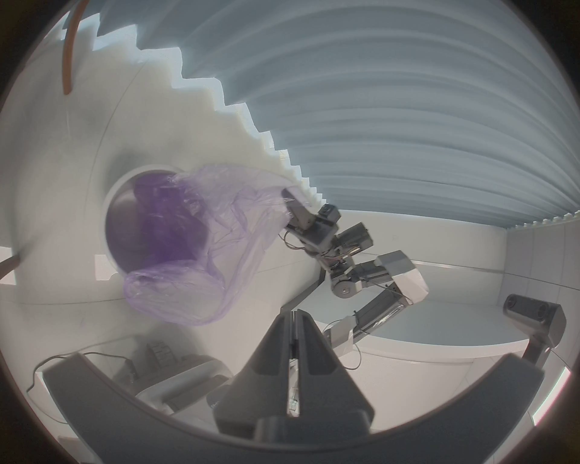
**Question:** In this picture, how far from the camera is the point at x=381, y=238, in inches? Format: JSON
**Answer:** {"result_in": 76.9}

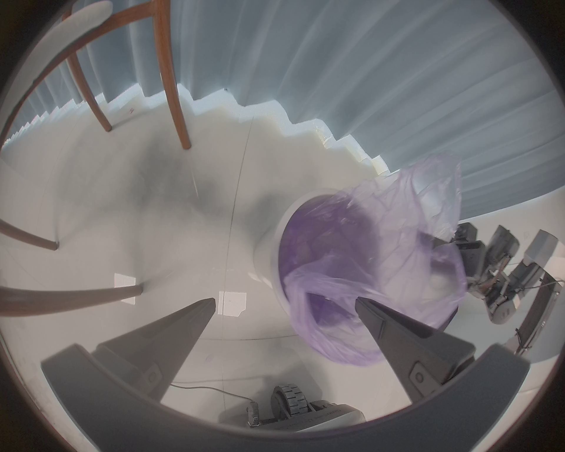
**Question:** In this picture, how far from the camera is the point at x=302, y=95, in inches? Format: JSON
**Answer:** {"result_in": 15.9}

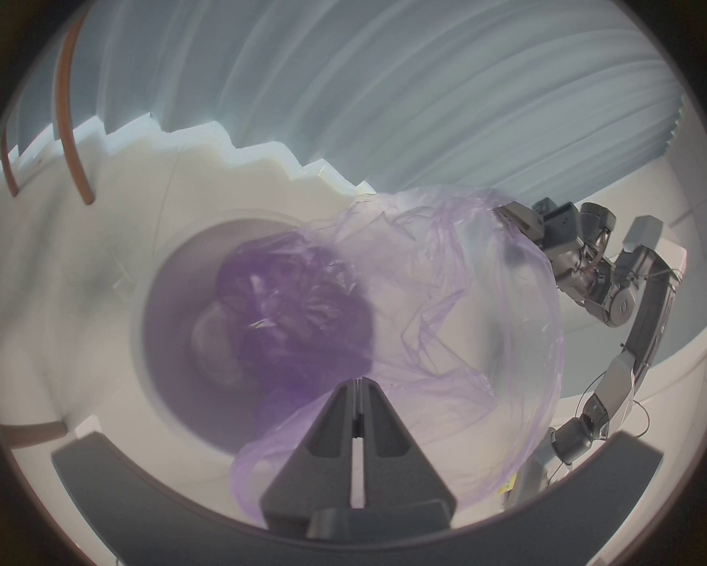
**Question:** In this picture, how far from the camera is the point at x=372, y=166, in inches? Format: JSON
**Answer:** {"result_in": 24.3}

